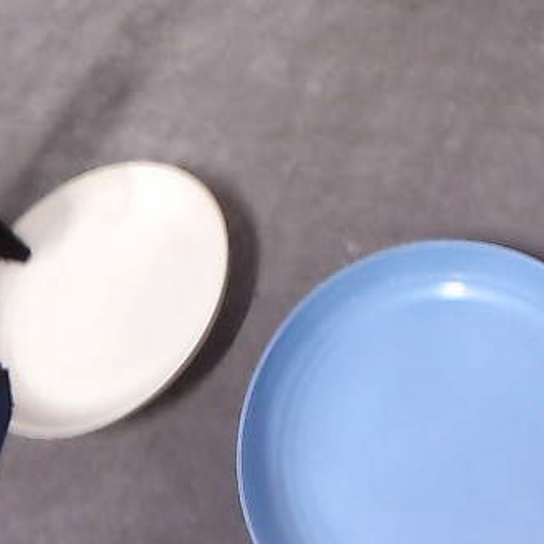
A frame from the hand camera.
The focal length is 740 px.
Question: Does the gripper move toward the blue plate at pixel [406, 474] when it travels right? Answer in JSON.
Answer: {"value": true}

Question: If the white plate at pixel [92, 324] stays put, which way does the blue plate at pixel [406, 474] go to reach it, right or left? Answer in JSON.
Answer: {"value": "left"}

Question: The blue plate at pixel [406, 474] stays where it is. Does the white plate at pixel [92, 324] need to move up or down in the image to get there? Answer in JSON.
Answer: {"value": "down"}

